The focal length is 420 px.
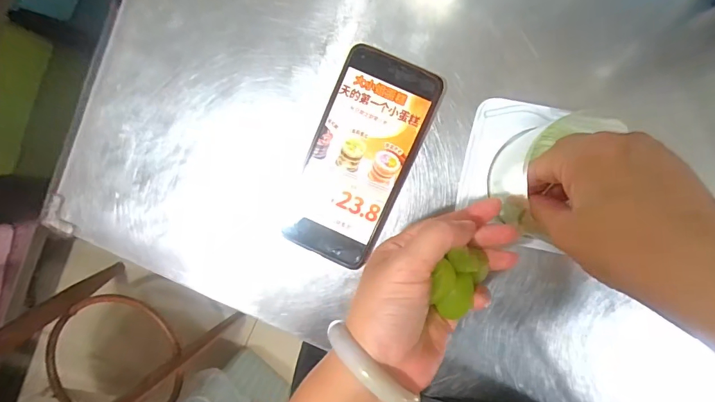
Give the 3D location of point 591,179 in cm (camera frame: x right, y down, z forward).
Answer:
(10.9, -1.0, 19.7)

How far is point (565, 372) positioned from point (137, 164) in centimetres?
38.5

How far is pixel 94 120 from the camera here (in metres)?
0.350

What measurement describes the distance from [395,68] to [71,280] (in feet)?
4.548

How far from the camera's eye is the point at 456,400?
1.148 ft

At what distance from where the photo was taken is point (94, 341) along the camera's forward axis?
3.984 feet

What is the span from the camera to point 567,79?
32.7cm

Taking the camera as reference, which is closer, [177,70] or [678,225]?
[678,225]

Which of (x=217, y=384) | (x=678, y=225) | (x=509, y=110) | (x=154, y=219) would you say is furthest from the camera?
(x=217, y=384)

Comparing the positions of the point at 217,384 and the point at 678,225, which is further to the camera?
the point at 217,384

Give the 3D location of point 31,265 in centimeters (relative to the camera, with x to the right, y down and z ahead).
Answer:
(-86.5, 17.1, 112.3)

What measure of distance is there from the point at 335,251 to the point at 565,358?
20.0 cm

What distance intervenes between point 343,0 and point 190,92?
0.141 metres

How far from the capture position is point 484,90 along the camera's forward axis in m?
0.322

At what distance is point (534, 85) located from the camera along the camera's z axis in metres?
0.321

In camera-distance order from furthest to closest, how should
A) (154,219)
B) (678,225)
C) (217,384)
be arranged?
(217,384)
(154,219)
(678,225)

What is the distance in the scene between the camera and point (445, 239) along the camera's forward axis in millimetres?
234

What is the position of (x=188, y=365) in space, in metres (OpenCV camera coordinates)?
(-0.398, 0.386, 0.996)

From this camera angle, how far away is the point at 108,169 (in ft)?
1.168

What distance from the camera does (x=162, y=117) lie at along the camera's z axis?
1.123 feet

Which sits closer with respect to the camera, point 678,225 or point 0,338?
point 678,225

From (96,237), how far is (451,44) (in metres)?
0.335

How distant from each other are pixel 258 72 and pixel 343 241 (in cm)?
15.0
